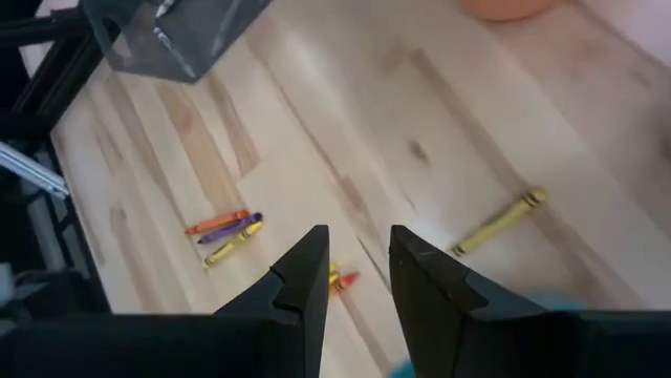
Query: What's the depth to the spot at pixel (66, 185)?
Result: ~50.8 cm.
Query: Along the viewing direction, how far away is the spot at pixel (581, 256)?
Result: ~22.2 cm.
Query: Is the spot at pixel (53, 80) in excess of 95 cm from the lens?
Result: No.
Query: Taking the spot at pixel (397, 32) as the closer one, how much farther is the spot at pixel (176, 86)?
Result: ~12.1 cm.
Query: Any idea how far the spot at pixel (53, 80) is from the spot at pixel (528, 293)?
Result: ~65.8 cm.
